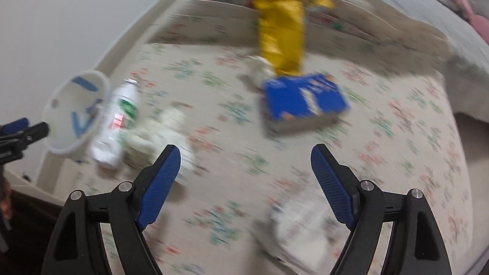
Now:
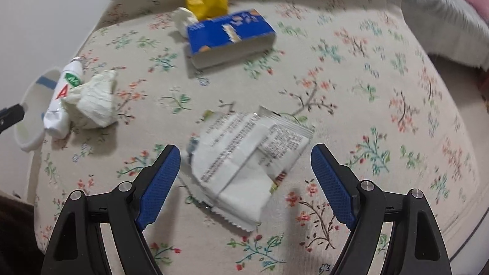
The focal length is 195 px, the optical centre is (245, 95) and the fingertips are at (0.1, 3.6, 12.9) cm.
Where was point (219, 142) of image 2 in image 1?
[296, 211]
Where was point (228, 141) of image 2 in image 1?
[303, 212]
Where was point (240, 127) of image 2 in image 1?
[313, 199]
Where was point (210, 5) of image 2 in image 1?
[286, 58]
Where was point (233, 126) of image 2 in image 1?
[307, 197]
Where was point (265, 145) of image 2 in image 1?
[330, 215]
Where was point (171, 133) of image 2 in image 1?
[247, 194]
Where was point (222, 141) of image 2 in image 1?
[299, 211]
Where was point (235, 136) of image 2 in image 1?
[309, 207]
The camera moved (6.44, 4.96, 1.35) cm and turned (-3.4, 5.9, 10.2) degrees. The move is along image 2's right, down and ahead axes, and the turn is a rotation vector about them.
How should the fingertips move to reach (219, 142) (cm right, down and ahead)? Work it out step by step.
In image 1: (296, 211)
Lens distortion: too large to triangulate
Estimated depth ≈ 13.6 cm
Right of the camera = (x − centre x) × depth ÷ focal length = (219 − 245) × 13.6 ÷ 195 = -1.8 cm
Down from the camera = (y − centre y) × depth ÷ focal length = (142 − 95) × 13.6 ÷ 195 = 3.3 cm
Offset = (right, down, depth) − fingertips = (-1.8, 3.3, 13.6) − (0.1, 3.6, 12.9) = (-1.9, -0.3, 0.7) cm
Between the fingers? maybe
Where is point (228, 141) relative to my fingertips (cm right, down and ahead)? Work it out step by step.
In image 1: (303, 212)
Lens distortion: too large to triangulate
Estimated depth ≈ 13.7 cm
Right of the camera = (x − centre x) × depth ÷ focal length = (228 − 245) × 13.7 ÷ 195 = -1.2 cm
Down from the camera = (y − centre y) × depth ÷ focal length = (141 − 95) × 13.7 ÷ 195 = 3.2 cm
Offset = (right, down, depth) − fingertips = (-1.2, 3.2, 13.7) − (0.1, 3.6, 12.9) = (-1.3, -0.4, 0.8) cm
Between the fingers? maybe
